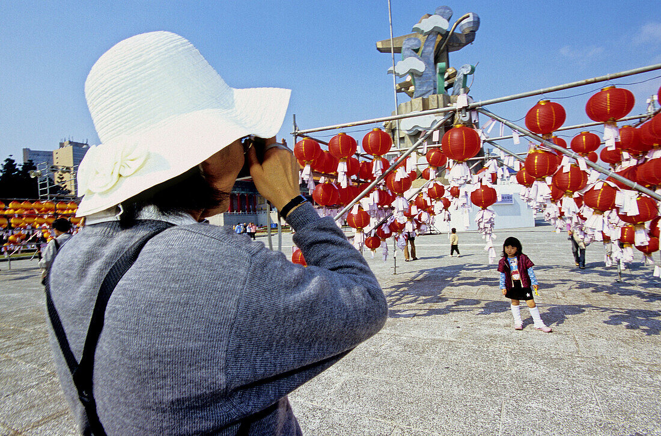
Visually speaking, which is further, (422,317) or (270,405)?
(422,317)

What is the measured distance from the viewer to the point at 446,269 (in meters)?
9.60

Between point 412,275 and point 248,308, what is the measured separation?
8.79 m

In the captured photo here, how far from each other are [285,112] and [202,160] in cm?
32

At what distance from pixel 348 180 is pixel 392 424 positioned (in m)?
3.75

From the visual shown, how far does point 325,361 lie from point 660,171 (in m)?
4.80

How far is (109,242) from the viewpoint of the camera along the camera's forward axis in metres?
0.74

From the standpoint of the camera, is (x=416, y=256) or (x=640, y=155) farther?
(x=416, y=256)

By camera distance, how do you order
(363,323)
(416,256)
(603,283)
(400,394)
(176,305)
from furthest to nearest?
(416,256)
(603,283)
(400,394)
(363,323)
(176,305)

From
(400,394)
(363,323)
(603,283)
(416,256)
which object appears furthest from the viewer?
(416,256)

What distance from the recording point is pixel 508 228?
26125mm

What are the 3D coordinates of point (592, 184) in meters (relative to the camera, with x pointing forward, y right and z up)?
(4.37, 3.24, 0.42)

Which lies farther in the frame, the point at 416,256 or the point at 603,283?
the point at 416,256

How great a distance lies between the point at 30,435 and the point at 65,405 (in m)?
0.48

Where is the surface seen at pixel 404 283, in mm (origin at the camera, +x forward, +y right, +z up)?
(8008, 1670, -1486)

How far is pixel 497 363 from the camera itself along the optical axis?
3.62 metres

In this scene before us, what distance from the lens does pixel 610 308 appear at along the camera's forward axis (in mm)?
5441

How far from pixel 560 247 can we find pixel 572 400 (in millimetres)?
12876

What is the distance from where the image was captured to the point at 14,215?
420 inches

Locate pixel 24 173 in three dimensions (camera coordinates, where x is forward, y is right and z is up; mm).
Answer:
(26656, -23077, 3358)

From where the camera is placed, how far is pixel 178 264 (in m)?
0.64

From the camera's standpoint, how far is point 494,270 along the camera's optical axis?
907 cm

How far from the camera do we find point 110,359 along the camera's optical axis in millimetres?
658
